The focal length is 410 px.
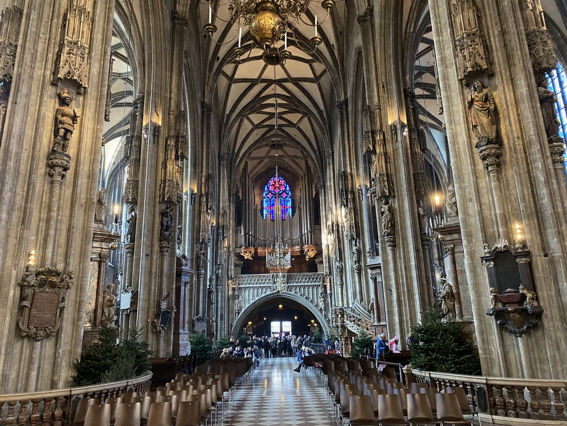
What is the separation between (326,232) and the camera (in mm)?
30828

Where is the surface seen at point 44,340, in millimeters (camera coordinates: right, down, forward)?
(-3822, 2033, 6504)

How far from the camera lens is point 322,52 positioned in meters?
22.4

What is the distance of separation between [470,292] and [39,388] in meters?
7.19

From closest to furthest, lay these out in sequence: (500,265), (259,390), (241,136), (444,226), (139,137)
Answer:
(500,265)
(444,226)
(259,390)
(139,137)
(241,136)

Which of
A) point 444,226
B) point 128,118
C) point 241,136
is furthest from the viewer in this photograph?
point 241,136

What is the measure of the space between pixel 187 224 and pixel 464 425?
15.4m

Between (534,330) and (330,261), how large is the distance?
2275cm

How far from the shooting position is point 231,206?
3250 cm

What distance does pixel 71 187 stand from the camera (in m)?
7.42

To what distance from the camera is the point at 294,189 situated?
38281mm

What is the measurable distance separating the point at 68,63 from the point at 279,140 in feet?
89.8

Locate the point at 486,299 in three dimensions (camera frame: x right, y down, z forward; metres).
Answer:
(3.40, 1.44, 6.81)

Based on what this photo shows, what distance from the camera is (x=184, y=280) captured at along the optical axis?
1527cm

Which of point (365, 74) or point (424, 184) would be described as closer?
point (424, 184)

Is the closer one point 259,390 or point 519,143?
point 519,143

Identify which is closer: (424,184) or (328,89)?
(424,184)

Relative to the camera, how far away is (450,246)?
9.09m

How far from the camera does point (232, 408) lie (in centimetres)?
863

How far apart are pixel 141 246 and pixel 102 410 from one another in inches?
330

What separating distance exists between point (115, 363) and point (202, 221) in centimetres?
1256

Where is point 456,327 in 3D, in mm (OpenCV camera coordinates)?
(3314, 2190, 7785)

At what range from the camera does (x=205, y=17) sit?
67.9 ft
